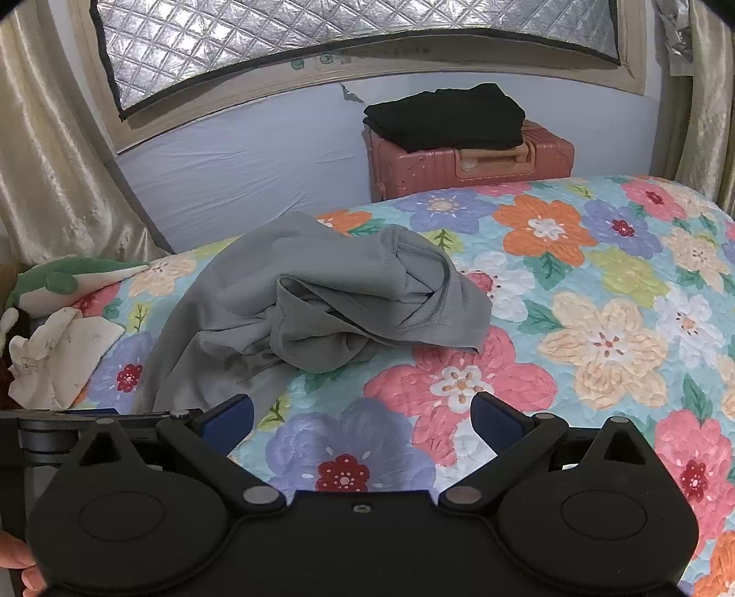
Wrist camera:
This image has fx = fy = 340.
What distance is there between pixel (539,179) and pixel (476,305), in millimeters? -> approximately 440 mm
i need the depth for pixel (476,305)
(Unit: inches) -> approximately 13.5 in
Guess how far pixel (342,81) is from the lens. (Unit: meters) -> approximately 0.662 m
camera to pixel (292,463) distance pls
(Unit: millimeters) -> approximately 297 mm
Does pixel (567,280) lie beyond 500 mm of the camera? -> no
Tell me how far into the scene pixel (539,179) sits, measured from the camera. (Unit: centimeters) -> approximately 58.6 cm
